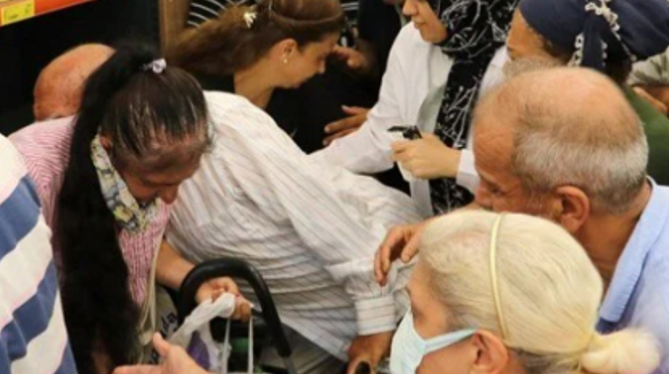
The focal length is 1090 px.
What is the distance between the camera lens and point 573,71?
2074 millimetres

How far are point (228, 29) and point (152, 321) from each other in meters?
1.11

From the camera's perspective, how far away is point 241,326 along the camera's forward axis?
110 inches

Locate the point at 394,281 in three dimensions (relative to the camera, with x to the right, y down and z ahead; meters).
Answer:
(0.16, 0.25, 2.97)

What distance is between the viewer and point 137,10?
385 centimetres

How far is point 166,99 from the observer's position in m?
2.29

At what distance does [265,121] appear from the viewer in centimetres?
284

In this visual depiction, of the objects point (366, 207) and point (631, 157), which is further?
point (366, 207)

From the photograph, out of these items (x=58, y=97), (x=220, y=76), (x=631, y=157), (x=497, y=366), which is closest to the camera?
(x=497, y=366)

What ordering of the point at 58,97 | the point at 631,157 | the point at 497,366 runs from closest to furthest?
the point at 497,366, the point at 631,157, the point at 58,97

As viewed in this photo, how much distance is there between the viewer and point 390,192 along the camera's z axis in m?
3.44

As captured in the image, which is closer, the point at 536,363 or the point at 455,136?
the point at 536,363

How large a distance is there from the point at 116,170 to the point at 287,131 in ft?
4.96

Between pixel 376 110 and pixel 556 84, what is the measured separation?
5.38ft

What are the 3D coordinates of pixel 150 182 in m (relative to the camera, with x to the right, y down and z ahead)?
(-0.40, -0.01, 2.34)

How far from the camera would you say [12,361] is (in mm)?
1681

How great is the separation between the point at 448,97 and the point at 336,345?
0.87 meters

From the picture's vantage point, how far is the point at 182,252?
288 centimetres

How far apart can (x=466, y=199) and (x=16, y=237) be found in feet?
6.30

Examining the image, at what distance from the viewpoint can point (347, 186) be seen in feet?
10.7

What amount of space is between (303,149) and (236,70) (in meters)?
0.56

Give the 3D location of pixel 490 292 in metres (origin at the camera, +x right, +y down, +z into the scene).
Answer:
(0.21, 0.15, 1.52)
